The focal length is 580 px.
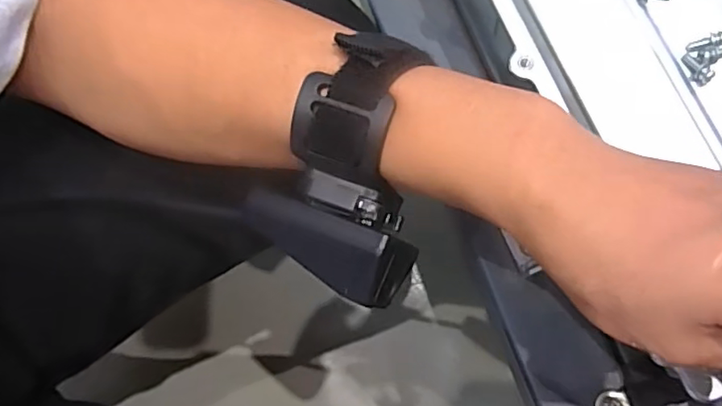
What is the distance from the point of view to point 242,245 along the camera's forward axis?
1.093 feet

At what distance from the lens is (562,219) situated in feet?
0.591

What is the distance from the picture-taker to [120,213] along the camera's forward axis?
322 millimetres

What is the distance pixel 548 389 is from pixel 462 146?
0.551 feet

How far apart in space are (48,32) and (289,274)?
433mm

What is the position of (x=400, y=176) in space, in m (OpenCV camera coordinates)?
(0.015, -0.010, 0.213)

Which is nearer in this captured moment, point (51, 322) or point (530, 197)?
point (530, 197)

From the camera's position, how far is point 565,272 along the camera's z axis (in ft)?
0.611

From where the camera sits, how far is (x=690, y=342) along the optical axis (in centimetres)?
17.2

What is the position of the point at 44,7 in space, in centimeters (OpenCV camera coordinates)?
(-12.1, -7.7, 24.7)

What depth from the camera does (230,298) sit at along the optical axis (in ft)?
2.154

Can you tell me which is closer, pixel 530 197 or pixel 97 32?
pixel 530 197

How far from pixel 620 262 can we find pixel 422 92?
0.295 ft

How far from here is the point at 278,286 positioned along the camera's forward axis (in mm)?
654

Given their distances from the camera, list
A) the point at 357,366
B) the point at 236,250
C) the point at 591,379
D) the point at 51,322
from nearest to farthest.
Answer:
the point at 591,379 → the point at 236,250 → the point at 51,322 → the point at 357,366

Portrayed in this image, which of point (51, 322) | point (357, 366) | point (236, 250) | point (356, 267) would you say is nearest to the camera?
point (356, 267)

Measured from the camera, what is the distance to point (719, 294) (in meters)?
0.155

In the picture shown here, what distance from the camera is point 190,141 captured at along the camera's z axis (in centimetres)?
25.8

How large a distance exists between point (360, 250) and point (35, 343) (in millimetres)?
258

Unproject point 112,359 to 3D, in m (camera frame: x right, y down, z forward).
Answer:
(-0.246, 0.157, 0.653)

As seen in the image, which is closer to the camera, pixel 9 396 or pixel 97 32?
pixel 97 32

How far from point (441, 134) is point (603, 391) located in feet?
0.597

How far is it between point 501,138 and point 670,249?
0.064m
